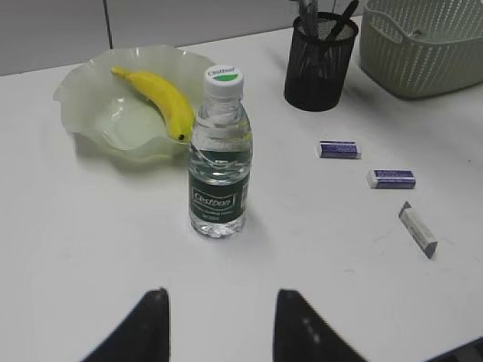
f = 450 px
[request] Does a 3 centimeters opening suffice to grasp the bottle across its width?
[reply] no
